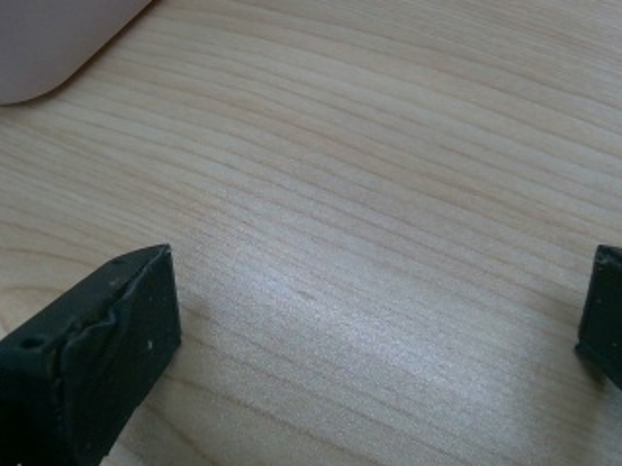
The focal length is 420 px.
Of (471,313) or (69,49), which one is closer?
(471,313)

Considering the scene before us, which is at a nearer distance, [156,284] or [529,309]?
[156,284]

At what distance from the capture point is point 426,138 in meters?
0.122

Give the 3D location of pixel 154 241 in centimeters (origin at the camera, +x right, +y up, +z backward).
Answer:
(-4.1, -0.2, -11.4)

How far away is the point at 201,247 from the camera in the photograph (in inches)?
4.42

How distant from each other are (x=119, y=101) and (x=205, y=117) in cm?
2.8

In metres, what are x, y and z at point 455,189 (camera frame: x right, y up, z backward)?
(0.040, 0.012, -0.115)

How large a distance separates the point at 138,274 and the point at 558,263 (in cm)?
9.8

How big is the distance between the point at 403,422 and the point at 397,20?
126 millimetres

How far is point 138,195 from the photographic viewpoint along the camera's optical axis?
0.393 ft

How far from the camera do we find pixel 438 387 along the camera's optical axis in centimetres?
9.4

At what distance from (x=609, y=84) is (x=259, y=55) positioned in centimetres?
11.2

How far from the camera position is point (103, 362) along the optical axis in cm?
6.4

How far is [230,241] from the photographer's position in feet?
0.368

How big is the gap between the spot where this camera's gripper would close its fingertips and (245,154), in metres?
0.047

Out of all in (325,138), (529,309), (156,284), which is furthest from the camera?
(325,138)

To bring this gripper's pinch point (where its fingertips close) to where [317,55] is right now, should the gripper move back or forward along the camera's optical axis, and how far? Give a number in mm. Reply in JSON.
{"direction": "forward", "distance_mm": 27}

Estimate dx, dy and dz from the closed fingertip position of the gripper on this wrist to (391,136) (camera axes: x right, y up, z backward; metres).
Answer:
(0.007, 0.035, -0.012)

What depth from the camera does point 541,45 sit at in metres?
0.135

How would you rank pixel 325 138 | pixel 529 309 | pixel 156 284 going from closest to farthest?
pixel 156 284 < pixel 529 309 < pixel 325 138

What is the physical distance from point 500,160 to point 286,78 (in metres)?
0.070

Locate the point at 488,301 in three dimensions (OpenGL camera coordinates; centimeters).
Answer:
(4.4, -1.7, -10.1)

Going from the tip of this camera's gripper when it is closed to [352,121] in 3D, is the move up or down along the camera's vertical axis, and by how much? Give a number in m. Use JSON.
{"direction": "up", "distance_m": 0.040}

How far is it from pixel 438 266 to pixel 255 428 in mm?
57

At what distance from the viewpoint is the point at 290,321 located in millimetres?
103

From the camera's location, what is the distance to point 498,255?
10.6 cm

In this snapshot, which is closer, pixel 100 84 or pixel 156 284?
pixel 156 284
